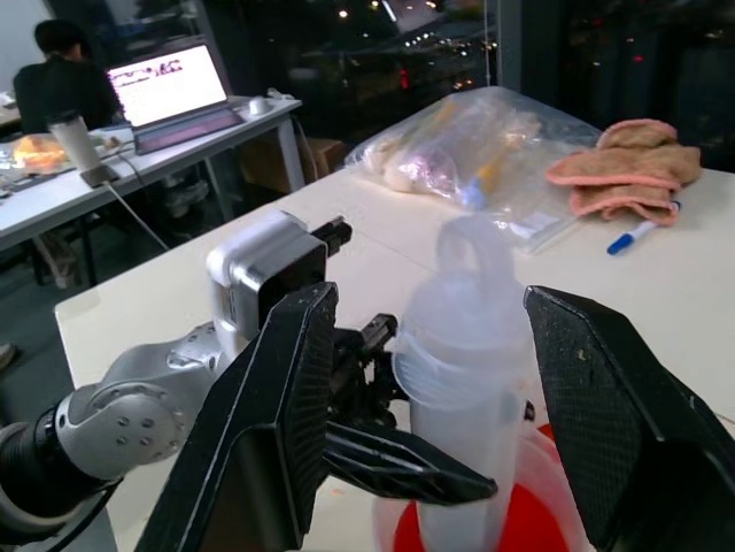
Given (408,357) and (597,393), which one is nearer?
(597,393)

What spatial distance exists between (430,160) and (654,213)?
0.308 m

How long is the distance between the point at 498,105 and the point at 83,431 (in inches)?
28.01

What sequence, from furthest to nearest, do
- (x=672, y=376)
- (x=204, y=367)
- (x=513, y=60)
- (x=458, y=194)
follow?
(x=513, y=60) → (x=458, y=194) → (x=204, y=367) → (x=672, y=376)

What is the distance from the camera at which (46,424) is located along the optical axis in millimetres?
239

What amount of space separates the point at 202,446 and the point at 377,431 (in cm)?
9.9

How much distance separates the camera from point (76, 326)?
62.2cm

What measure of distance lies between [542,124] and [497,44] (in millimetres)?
523

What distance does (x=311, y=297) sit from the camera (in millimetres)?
87

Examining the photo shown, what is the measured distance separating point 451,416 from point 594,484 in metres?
0.070

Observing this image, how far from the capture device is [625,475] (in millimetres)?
62

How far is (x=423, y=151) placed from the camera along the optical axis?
0.711 meters

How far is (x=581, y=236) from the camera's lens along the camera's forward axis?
1.771ft

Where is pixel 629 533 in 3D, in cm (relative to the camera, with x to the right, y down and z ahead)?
(3.8, 3.7, 6.4)

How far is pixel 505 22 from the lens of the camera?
1.031 m

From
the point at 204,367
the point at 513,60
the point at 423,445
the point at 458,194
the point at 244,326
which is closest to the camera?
the point at 423,445

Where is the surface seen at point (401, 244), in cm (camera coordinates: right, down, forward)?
(5.3, -4.1, 61.9)

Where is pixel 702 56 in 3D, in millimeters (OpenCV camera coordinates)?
(674, -432, 893)

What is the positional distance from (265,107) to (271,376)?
1489mm

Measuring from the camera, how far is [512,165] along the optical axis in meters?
0.657

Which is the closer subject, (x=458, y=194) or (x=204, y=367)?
(x=204, y=367)

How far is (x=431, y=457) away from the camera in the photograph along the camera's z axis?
0.451ft

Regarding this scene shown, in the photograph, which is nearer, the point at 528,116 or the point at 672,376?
the point at 672,376
